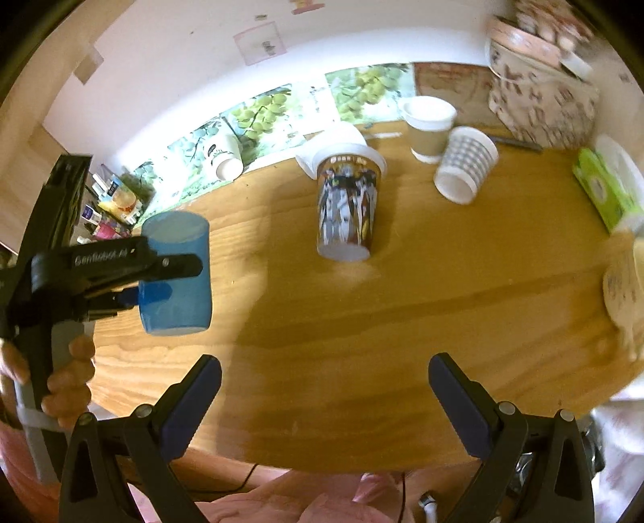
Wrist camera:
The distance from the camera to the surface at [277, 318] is 280 millimeters.
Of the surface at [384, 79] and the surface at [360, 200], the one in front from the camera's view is the surface at [360, 200].
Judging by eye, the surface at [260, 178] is 392 millimeters from the camera.
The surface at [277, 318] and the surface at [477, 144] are 319 millimeters apart.
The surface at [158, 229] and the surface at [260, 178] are 257 millimeters apart.
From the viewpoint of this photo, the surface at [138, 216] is 495 millimeters away.
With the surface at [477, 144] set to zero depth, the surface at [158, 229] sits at -46 millimeters.
